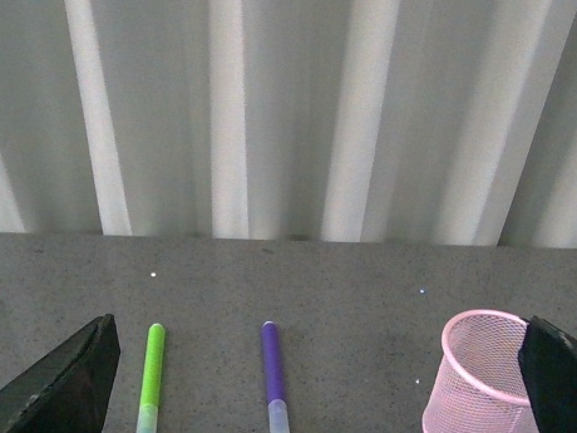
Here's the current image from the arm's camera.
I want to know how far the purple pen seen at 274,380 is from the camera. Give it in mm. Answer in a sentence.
Relative to the camera, the purple pen seen at 274,380 sits at a depth of 436 millimetres.
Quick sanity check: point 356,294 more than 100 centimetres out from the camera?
No.
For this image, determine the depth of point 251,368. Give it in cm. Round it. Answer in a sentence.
Relative to the camera, point 251,368 sits at a depth of 46 centimetres.
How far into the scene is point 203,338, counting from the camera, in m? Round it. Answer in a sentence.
The range from the camera to point 203,338 is 0.49 metres.
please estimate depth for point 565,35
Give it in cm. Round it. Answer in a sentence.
Measured from the camera, point 565,35 is 54 centimetres away.
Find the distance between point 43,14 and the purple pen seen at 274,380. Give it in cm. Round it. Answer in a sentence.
The distance separating point 43,14 and the purple pen seen at 274,380 is roughly 46 centimetres.
